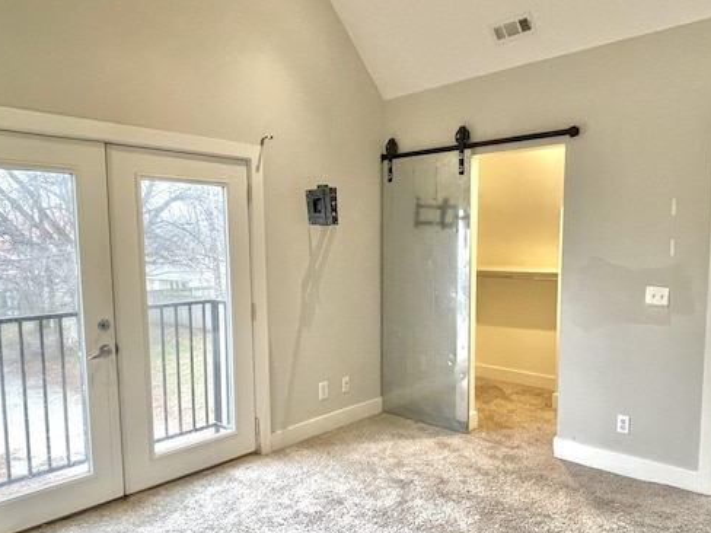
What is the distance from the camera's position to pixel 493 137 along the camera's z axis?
3660mm

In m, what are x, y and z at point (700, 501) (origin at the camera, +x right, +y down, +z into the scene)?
(1.93, 1.32, 2.71)

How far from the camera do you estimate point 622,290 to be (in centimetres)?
309

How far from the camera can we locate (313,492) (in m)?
2.95

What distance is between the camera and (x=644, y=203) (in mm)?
2985

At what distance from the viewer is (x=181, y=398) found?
3.22 meters

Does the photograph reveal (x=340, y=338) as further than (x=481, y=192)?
No

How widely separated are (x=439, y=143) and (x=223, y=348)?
221 cm

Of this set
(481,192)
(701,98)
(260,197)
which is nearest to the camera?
(701,98)

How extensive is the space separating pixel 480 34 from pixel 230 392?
291cm

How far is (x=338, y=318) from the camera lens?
4.03m

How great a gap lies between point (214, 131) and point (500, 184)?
10.1 ft

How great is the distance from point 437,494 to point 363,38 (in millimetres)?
3292

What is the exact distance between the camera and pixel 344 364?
4094 millimetres

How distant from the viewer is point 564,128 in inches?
130

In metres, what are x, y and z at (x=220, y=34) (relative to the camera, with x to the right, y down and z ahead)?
(-0.83, -1.43, 3.26)

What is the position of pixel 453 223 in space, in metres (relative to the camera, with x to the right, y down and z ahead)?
(0.75, -0.32, 3.85)

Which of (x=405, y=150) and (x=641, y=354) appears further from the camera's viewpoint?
(x=405, y=150)

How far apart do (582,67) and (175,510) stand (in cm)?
357

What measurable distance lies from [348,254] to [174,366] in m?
1.58

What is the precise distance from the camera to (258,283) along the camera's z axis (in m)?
3.47

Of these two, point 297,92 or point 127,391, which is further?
point 297,92

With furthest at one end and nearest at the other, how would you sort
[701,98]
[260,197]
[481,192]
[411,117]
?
[481,192], [411,117], [260,197], [701,98]
